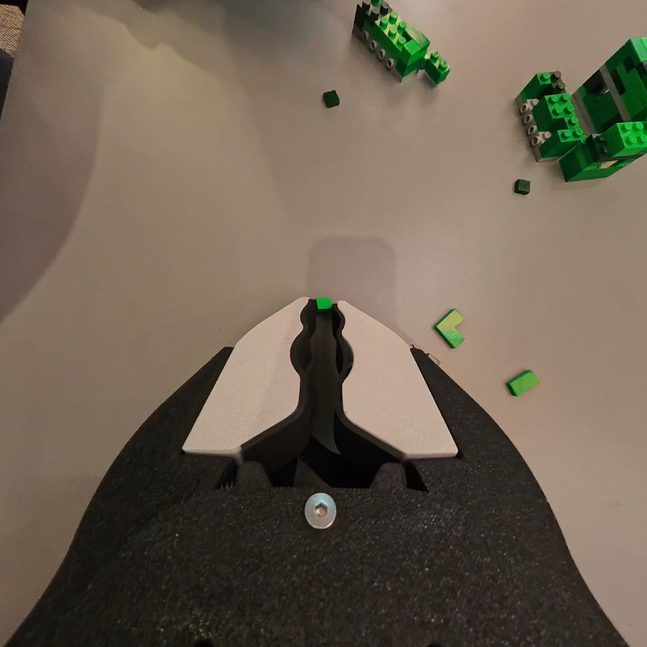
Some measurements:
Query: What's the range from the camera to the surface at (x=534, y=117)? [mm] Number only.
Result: 172
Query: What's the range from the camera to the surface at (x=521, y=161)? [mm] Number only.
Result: 175
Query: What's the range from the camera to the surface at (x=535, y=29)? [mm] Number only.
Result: 193
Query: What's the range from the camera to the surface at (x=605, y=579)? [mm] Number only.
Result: 140
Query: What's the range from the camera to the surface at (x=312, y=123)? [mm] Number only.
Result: 163
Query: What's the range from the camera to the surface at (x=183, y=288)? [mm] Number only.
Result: 140
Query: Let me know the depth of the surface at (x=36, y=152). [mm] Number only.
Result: 143
